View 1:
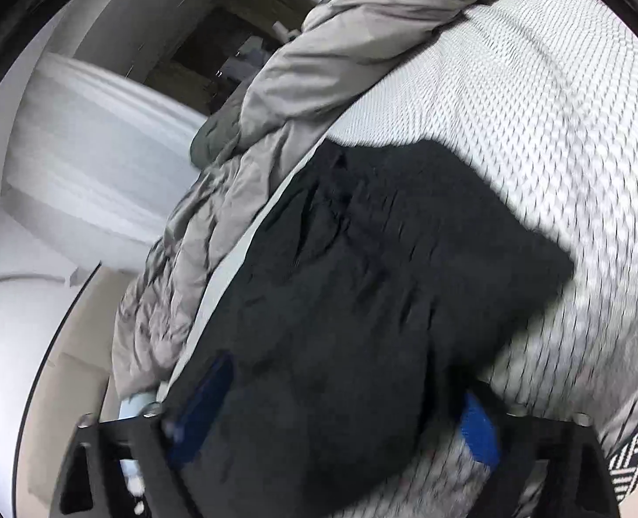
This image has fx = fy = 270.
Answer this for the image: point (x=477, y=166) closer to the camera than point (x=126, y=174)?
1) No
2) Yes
2
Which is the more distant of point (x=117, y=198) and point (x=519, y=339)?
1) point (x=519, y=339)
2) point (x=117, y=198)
2
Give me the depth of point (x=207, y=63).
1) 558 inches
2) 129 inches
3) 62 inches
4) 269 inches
2
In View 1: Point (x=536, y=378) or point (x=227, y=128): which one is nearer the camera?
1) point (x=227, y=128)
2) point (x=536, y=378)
2
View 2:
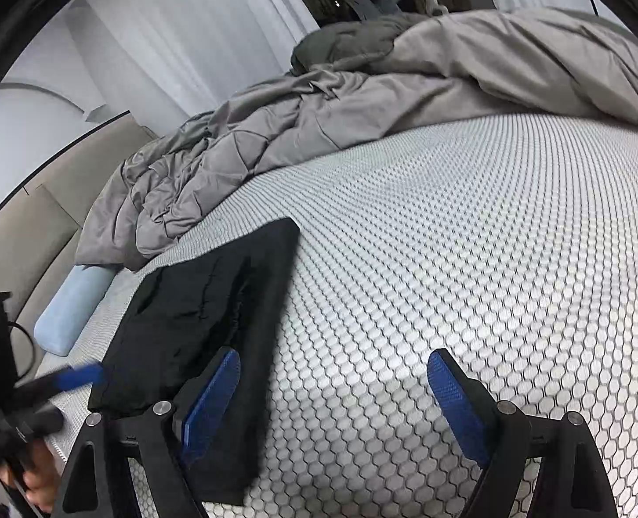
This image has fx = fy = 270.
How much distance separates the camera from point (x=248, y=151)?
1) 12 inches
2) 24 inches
2
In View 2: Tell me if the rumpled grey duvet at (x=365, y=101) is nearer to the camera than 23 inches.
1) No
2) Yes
2
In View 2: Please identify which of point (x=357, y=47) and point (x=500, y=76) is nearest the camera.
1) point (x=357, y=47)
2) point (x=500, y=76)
2
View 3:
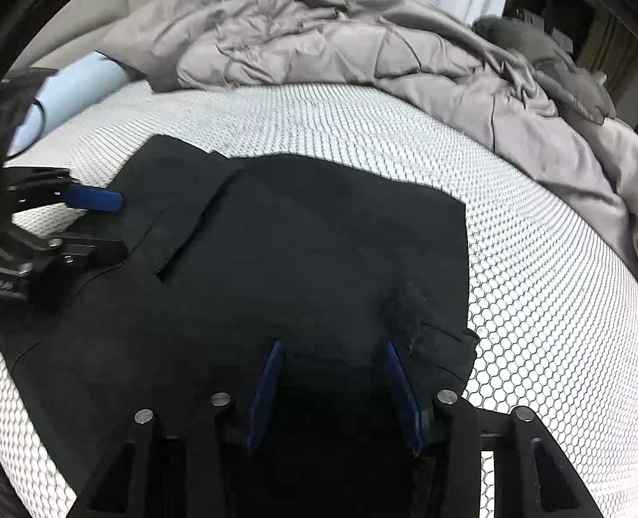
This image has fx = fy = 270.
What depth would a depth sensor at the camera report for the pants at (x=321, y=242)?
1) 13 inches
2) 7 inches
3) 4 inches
2
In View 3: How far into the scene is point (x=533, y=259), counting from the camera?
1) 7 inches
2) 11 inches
1
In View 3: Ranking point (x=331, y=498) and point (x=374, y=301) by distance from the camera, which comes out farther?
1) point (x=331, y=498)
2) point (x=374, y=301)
2
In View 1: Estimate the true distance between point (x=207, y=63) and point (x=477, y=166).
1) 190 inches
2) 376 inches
1
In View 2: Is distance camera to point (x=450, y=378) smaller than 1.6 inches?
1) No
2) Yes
1
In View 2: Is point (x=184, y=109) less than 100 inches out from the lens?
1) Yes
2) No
1
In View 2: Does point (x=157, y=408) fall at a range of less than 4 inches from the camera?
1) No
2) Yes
2
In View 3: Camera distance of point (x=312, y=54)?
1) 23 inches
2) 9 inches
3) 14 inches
3
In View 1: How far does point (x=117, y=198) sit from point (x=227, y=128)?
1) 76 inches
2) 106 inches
1
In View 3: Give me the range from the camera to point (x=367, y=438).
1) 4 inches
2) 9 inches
1
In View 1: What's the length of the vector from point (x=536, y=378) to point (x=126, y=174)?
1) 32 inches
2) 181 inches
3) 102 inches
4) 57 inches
3
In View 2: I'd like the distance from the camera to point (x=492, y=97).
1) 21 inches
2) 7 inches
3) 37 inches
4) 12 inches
4
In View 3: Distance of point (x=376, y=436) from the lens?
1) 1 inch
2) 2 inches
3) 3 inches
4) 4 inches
4
